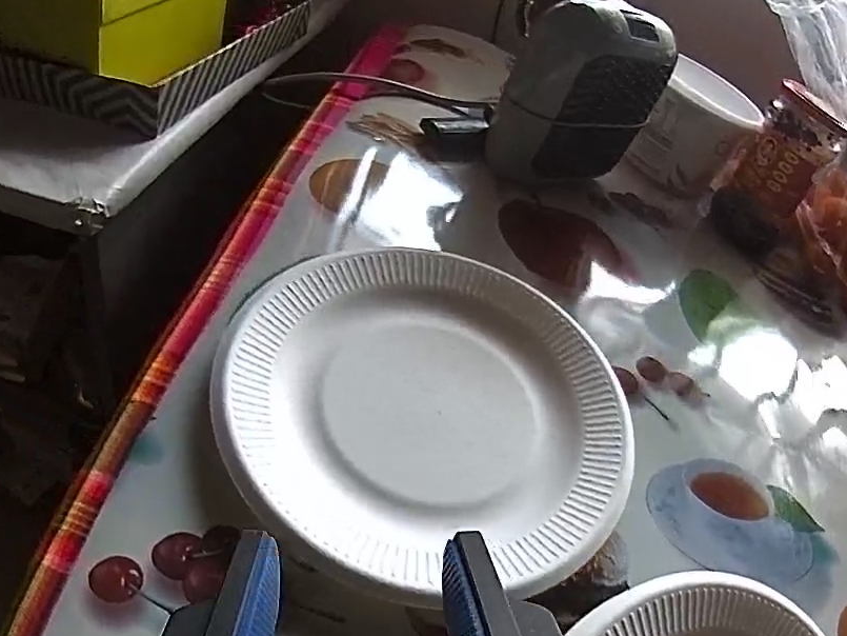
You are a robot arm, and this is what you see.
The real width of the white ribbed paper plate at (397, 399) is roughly 6.8 in.
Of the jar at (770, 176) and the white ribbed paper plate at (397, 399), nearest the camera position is the white ribbed paper plate.
